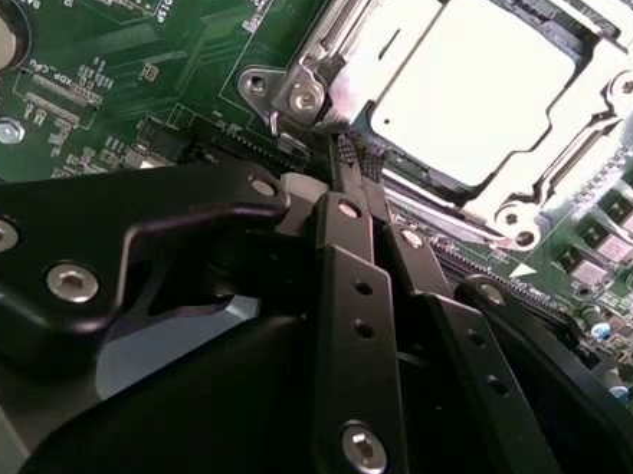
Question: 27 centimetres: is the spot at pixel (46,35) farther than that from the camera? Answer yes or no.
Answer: no

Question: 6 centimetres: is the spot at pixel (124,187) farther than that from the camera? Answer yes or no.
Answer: yes

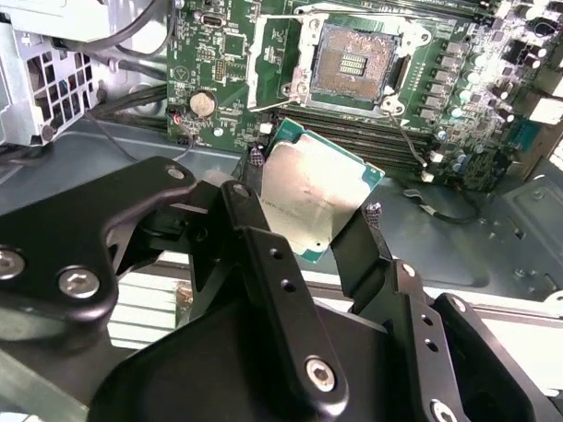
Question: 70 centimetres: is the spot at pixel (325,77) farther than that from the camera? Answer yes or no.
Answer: no

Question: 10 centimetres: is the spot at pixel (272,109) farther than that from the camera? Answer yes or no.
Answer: yes

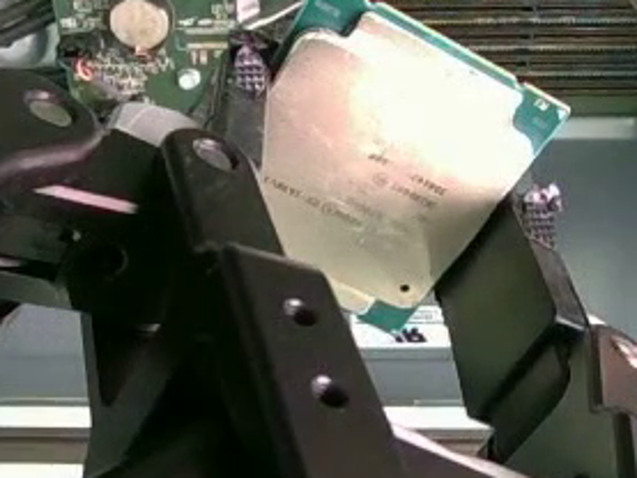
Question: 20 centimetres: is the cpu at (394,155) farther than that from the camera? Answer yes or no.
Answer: no

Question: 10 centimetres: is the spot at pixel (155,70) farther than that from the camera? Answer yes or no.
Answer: yes

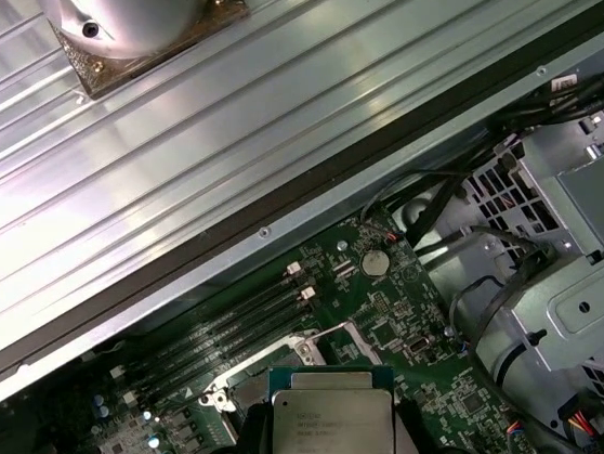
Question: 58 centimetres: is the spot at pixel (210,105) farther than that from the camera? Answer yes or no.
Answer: no

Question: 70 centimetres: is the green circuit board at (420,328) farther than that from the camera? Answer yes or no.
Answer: no

